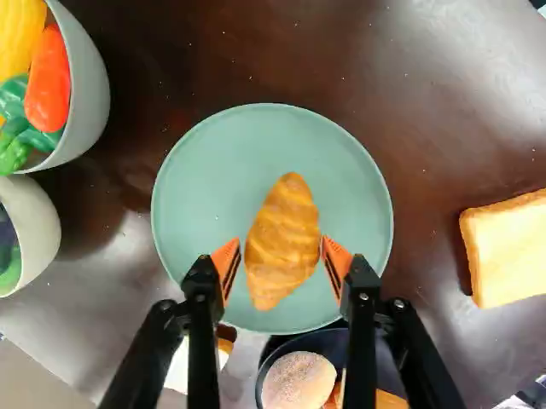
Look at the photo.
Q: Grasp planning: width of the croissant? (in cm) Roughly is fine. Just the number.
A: 6
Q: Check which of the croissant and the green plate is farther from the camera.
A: green plate
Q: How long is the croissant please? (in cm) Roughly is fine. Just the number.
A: 12
